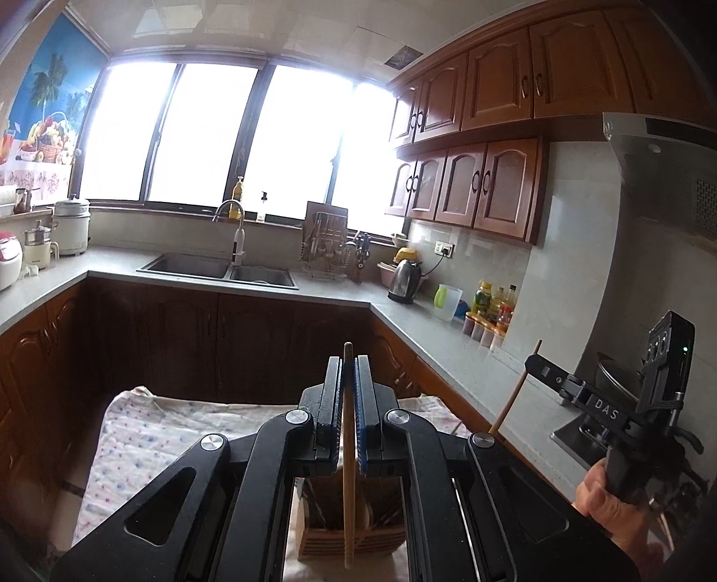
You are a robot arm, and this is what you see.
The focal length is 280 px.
From the lens, the surface at (325, 153) is about 1.8m away.
Of the surface at (268, 288) and the surface at (461, 279), the one with the larger depth is the surface at (461, 279).
Looking at the surface at (510, 170) and the surface at (164, 189), the camera sits closer to the surface at (510, 170).
By my estimate, the surface at (159, 186) is 1.5m from the camera.
The distance from the camera to the surface at (482, 75) is 0.8m.
